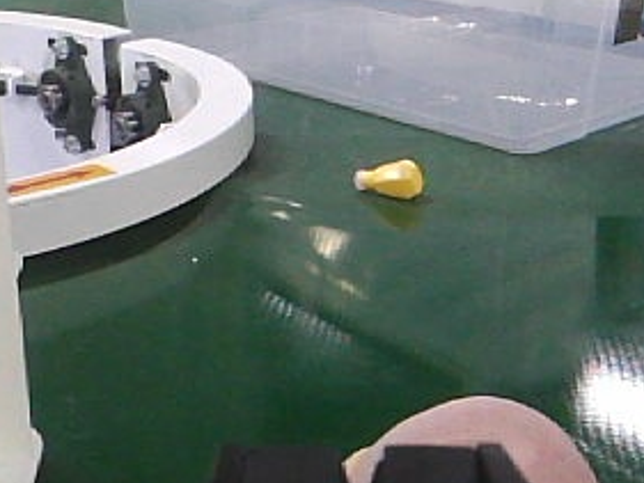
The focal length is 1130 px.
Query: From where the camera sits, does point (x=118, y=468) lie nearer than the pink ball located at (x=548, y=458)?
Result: No
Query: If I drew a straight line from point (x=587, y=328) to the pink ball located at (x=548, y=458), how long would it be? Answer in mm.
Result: Best guess: 237 millimeters.
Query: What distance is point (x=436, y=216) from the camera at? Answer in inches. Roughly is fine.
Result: Roughly 28 inches.
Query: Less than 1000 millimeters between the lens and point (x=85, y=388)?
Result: Yes
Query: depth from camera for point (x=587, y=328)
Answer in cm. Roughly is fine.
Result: It's roughly 57 centimeters from the lens.
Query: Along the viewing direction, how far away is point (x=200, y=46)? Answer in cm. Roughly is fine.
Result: Roughly 110 centimeters.
